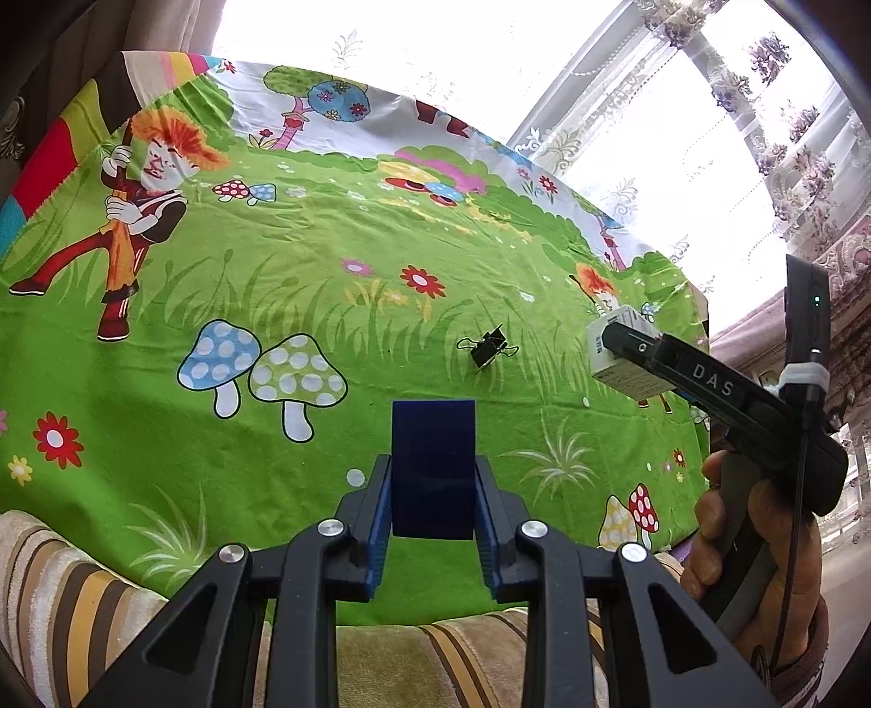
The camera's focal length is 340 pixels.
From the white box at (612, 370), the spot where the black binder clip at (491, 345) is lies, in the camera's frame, 3 inches left, 1 inch up and 2 inches forward.
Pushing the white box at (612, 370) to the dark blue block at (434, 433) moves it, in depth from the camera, closer
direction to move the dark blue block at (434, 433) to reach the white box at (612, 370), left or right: right
